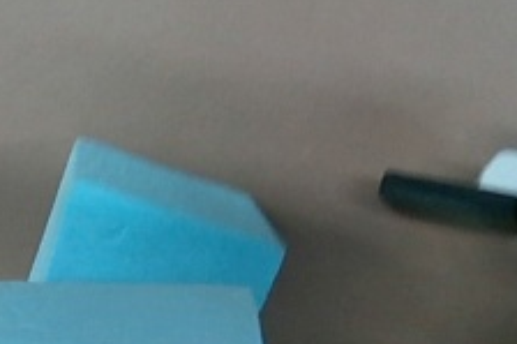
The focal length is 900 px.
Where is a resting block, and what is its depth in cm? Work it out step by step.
Position in the image: (160, 232)
Edges: (54, 207), (273, 281)
Size in the image = √((273 - 54)² + (281 - 207)²) = 231 px
True size ≈ 5.5 cm
Depth = focal length × true size / size in the image = 900 × 5.5 / 231 = 21.4 cm
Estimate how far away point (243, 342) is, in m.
0.156
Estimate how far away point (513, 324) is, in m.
0.298
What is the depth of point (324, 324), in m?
0.294
